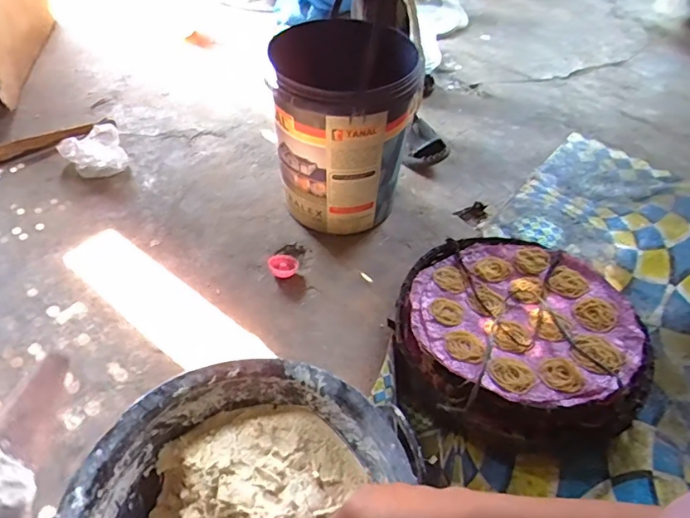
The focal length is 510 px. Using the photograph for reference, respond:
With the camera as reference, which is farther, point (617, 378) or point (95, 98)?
point (95, 98)

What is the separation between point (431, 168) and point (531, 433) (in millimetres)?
708

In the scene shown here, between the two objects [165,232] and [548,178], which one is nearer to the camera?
[165,232]

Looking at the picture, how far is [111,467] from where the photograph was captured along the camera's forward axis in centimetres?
66.8

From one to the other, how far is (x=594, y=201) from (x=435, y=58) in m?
0.71

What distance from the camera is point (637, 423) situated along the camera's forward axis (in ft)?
2.87

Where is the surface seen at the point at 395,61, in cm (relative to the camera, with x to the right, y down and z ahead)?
(9.8, -38.6, 100.2)

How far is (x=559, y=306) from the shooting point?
0.93 metres

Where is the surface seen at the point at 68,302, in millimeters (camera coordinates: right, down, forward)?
(-553, 87, 1021)

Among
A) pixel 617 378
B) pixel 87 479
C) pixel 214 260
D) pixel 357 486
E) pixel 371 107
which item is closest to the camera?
pixel 87 479

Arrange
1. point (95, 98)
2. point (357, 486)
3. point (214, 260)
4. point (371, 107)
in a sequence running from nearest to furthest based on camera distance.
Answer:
point (357, 486)
point (371, 107)
point (214, 260)
point (95, 98)

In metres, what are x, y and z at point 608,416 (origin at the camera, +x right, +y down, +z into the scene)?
(0.427, 0.255, 0.828)

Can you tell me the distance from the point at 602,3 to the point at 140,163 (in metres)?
1.47

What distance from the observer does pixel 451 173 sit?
1311mm

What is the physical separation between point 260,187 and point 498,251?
0.60m

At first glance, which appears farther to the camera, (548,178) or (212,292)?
(548,178)

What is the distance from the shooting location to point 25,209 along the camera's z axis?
1.19 m

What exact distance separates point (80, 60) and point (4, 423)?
1611 millimetres

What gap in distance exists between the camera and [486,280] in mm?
986

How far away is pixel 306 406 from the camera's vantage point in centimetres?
76.9

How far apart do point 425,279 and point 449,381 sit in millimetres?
208

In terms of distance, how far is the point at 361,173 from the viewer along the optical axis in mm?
1034

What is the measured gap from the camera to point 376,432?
700 millimetres
